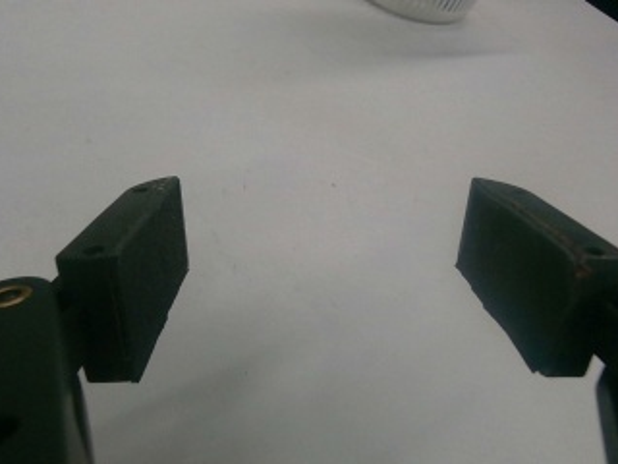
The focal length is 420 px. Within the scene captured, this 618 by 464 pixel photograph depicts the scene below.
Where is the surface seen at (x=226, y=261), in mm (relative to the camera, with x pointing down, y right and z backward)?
(11, -29, -148)

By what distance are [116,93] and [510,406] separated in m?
0.203

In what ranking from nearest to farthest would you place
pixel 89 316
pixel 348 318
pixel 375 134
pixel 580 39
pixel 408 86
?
1. pixel 89 316
2. pixel 348 318
3. pixel 375 134
4. pixel 408 86
5. pixel 580 39

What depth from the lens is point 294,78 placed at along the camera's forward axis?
0.238m

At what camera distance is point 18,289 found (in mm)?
70

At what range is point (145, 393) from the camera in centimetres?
11.3

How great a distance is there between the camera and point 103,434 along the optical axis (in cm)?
10.4

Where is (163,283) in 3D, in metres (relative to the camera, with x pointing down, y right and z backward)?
(0.011, -0.032, -0.092)

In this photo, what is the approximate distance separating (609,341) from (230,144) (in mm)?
156

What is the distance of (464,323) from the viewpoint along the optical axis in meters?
0.165

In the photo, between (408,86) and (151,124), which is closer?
(151,124)

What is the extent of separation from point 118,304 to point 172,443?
55 millimetres

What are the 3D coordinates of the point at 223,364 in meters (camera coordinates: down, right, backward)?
(0.040, -0.026, -0.125)

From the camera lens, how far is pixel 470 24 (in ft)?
1.274

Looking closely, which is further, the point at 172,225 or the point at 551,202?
the point at 551,202

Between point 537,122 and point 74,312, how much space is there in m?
0.322

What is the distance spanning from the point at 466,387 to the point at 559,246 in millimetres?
87

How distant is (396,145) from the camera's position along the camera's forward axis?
22.7cm

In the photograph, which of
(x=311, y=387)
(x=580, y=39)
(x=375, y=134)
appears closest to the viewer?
(x=311, y=387)

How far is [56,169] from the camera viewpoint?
14.9 cm

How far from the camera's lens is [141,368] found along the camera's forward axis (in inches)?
3.20

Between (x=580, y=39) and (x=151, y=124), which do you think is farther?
(x=580, y=39)

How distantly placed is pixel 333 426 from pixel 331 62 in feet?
0.705
